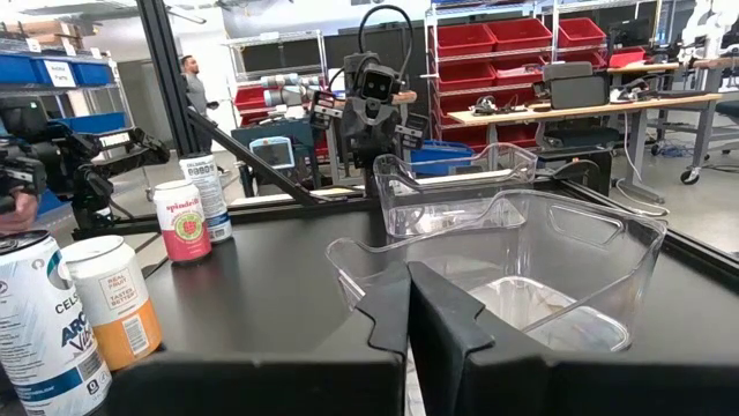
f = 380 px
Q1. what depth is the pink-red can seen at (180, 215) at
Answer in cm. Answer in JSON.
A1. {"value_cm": 58.1}

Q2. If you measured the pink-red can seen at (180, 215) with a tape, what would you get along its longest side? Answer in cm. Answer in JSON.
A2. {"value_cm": 12.7}

